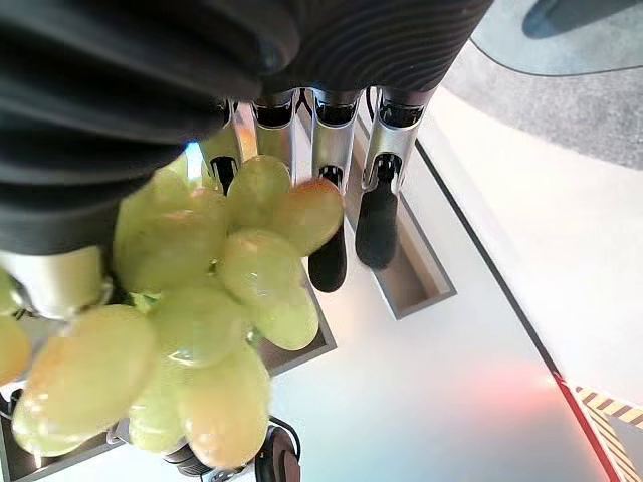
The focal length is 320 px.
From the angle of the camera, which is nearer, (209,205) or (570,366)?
(209,205)

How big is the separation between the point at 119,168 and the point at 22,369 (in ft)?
0.28

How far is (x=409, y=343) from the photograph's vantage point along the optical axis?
4.373 feet

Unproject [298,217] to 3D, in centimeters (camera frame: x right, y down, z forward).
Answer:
(-0.2, -1.2, 9.6)

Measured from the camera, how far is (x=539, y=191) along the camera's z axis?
111.7 cm

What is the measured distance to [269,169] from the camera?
105 mm

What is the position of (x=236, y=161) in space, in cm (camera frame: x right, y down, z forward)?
(-3.4, -4.8, 15.7)

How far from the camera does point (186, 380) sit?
87 millimetres

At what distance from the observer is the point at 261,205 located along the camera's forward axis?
101 millimetres

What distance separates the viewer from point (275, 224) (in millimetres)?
98

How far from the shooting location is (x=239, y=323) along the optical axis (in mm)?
88

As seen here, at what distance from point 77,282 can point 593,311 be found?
1.51m

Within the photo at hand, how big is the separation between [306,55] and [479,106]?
1407mm

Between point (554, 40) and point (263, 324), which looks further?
point (554, 40)

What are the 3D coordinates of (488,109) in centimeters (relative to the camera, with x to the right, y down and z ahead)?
(66.8, -54.0, 115.1)

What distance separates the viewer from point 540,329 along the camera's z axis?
1407 mm

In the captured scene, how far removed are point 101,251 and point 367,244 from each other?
88mm

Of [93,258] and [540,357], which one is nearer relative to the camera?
[93,258]

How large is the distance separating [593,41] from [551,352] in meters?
1.36

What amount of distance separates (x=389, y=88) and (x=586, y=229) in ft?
4.21

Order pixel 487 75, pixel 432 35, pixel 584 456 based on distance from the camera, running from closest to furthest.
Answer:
pixel 432 35
pixel 487 75
pixel 584 456

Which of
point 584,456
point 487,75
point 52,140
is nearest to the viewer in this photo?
point 52,140

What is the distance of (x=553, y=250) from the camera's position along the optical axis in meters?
1.17
